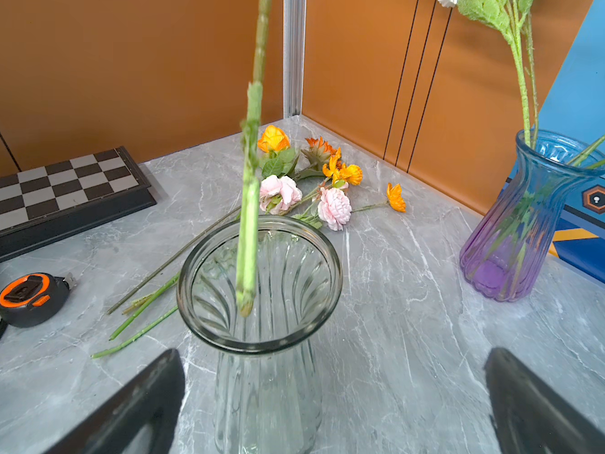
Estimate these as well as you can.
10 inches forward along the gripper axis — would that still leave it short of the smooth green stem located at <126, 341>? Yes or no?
No
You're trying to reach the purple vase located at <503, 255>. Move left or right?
The answer is right.
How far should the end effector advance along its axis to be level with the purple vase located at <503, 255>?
The purple vase located at <503, 255> is 279 millimetres ahead.
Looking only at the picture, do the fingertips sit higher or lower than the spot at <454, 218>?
The fingertips are lower in the picture.
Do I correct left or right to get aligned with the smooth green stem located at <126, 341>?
Left, no doubt.
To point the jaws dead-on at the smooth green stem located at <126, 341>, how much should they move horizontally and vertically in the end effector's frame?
In the gripper's own frame, pointing the fingers straight at the smooth green stem located at <126, 341> calls for a shift of 238 millimetres to the left and 220 millimetres down.
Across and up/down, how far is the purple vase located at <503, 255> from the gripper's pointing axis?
To center the purple vase located at <503, 255> on the tool axis, the gripper moves 243 millimetres to the right and 185 millimetres down.
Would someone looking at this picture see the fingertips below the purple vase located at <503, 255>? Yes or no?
Yes.
